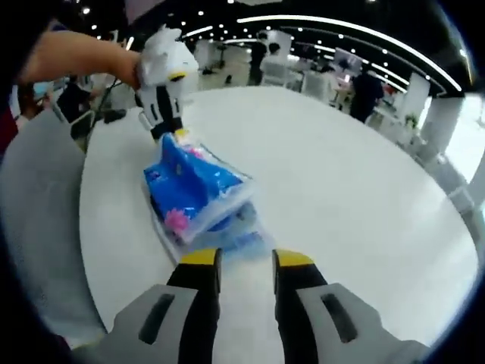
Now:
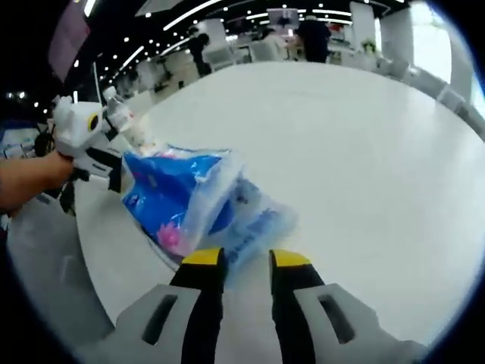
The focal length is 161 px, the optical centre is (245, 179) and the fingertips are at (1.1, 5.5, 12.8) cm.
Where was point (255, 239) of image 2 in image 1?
[237, 249]
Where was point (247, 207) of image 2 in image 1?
[241, 223]
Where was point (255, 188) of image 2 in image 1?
[254, 212]
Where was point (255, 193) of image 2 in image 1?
[251, 215]
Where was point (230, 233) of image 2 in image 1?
[222, 236]
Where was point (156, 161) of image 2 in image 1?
[189, 156]
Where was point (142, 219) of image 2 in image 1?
[155, 193]
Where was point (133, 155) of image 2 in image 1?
[171, 141]
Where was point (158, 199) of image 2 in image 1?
[177, 186]
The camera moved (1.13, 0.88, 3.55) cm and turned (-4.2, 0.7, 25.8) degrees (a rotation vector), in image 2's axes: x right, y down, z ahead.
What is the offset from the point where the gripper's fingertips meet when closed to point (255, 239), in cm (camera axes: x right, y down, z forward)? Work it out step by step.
Match in image 1: (237, 249)
Lens distortion: small
Without the rotation = (237, 249) rotated by (4.2, -0.7, -25.8) degrees = (263, 233)
Shift in x = 263 − 255 = 8 px, too small to triangulate
Depth ≈ 13.5 cm
Right of the camera ≈ 0.9 cm
Down from the camera ≈ 5.3 cm
From the fingertips = (right, down, depth) − fingertips = (0.9, 5.3, 13.5) − (1.1, 5.5, 12.8) = (-0.2, -0.2, 0.7) cm
Between the fingers? maybe
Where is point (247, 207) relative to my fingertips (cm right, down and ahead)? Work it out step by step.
Match in image 1: (241, 223)
Lens distortion: small
Without the rotation = (241, 223) rotated by (4.2, -0.7, -25.8) degrees = (256, 209)
Shift in x = 256 − 247 = 9 px, too small to triangulate
Depth ≈ 14.9 cm
Right of the camera = (x − centre x) × depth ÷ focal length = (247 − 245) × 14.9 ÷ 161 = 0.2 cm
Down from the camera = (y − centre y) × depth ÷ focal length = (207 − 179) × 14.9 ÷ 161 = 2.6 cm
From the fingertips = (right, down, depth) − fingertips = (0.2, 2.6, 14.9) − (1.1, 5.5, 12.8) = (-0.9, -2.9, 2.1) cm
Between the fingers? no
